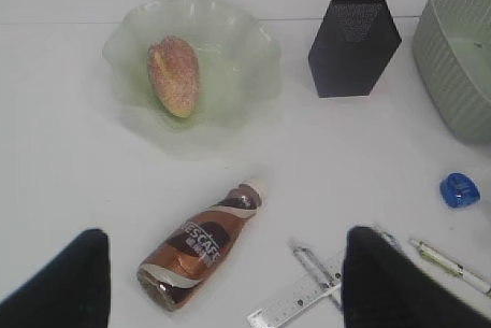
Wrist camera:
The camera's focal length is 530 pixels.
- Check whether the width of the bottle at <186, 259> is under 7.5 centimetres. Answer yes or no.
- Yes.
